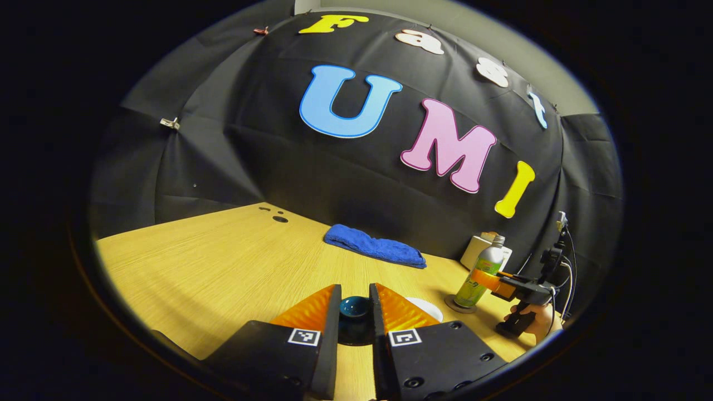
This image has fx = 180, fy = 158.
What is the true 3D distance from the spot at pixel (242, 171) to the spot at pixel (223, 178)?
~90 millimetres.
Measure how far the spot at pixel (400, 328) and the spot at pixel (355, 164) are from each other.
~620 millimetres.
Kindly provide the distance between the spot at pixel (412, 288) and the spot at pixel (371, 122).
~608 millimetres.
How far does the camera sit from the spot at pixel (242, 171)?
~614 millimetres.
From this vantage point, how far off is the spot at pixel (400, 328)?
~68 millimetres.
depth from camera for the spot at pixel (412, 288)
~385 millimetres.
distance camera the spot at pixel (355, 164)
~640 millimetres.
How far away from the viewer does the spot at pixel (371, 122) sit?
~584 millimetres.
